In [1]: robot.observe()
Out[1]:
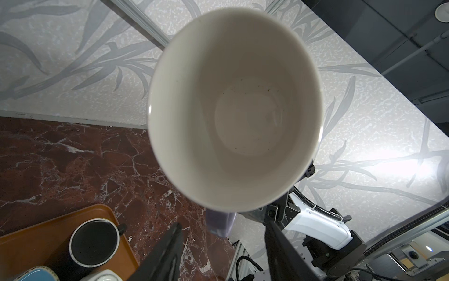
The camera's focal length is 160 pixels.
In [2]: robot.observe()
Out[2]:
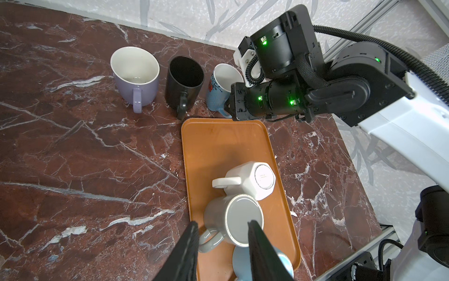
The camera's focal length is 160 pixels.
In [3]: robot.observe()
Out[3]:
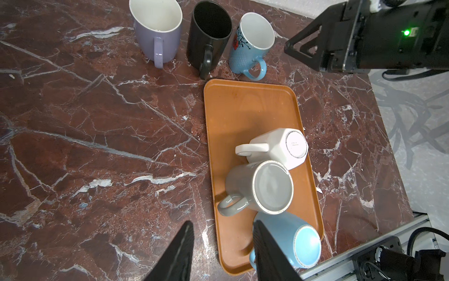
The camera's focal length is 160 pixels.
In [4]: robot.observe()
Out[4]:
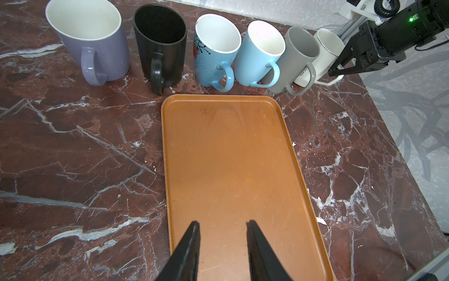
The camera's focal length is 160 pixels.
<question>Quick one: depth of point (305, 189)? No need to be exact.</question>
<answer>33 centimeters</answer>
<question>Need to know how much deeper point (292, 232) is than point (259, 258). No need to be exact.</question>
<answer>23 centimeters</answer>
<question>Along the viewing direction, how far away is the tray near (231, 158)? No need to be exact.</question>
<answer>31 centimeters</answer>
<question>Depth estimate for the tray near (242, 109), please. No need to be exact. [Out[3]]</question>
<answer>39 centimeters</answer>
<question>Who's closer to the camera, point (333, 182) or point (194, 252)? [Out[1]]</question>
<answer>Point (194, 252)</answer>
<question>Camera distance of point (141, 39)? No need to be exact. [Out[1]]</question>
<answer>50 centimeters</answer>
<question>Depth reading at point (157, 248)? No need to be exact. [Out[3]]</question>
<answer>27 centimeters</answer>
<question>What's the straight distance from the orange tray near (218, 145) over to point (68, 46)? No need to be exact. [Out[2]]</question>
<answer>41 centimeters</answer>
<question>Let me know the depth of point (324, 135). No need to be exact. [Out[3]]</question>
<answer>47 centimeters</answer>
